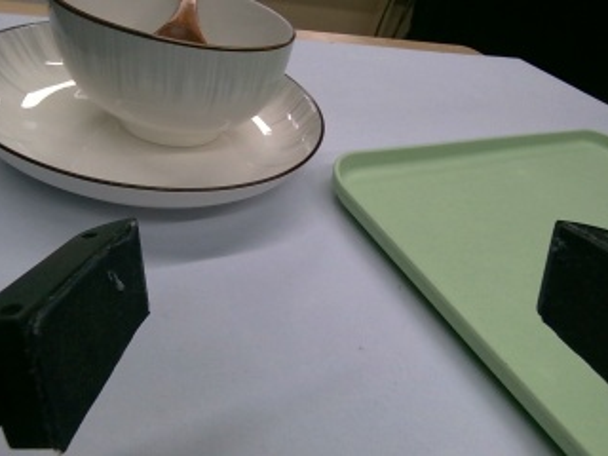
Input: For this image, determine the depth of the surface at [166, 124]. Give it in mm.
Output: 192 mm
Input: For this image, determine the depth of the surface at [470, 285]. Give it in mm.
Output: 210 mm
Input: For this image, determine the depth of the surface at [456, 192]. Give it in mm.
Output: 277 mm
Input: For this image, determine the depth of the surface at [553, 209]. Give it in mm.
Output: 296 mm
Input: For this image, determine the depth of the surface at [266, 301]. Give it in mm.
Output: 173 mm
